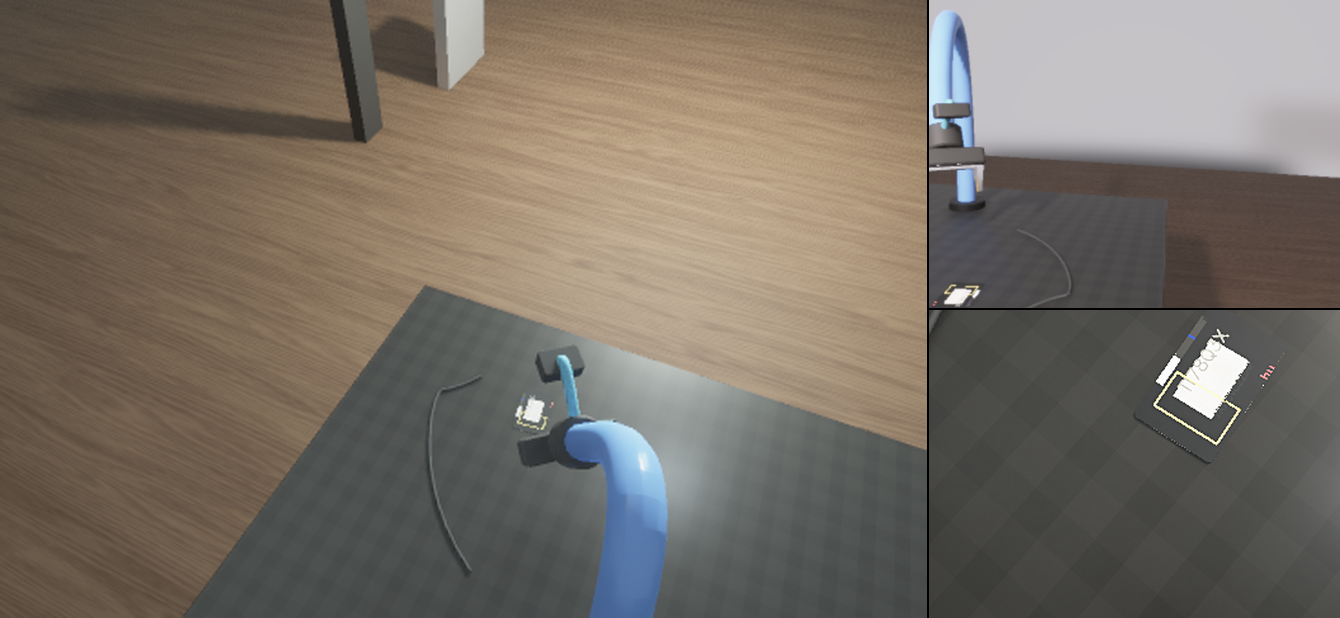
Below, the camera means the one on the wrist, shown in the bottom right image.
Seen from the camera, the spot at column 1291, row 595 lies at a depth of 24.8 cm.
Measured from the camera, the spot at column 1275, row 551 is 25.4 cm away.
The spot at column 1291, row 595 and the spot at column 1185, row 386 are 13.1 cm apart.
The distance between the lens and the spot at column 1003, row 465 is 27.9 cm.
The distance from the spot at column 1205, row 457 to the spot at column 1169, row 476 is 2.3 cm.
The depth of the spot at column 1185, row 386 is 27.8 cm.
